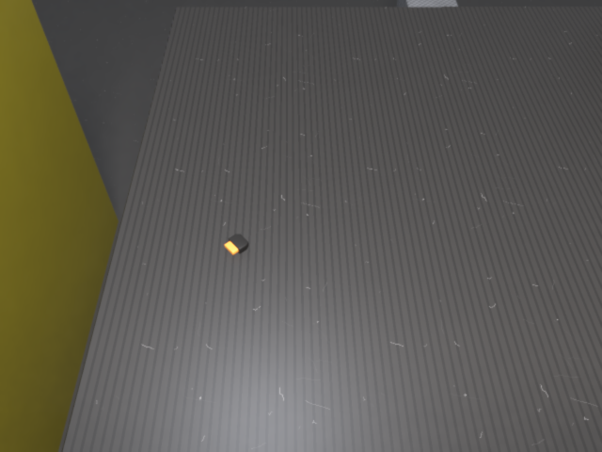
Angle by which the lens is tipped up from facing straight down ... 40 degrees
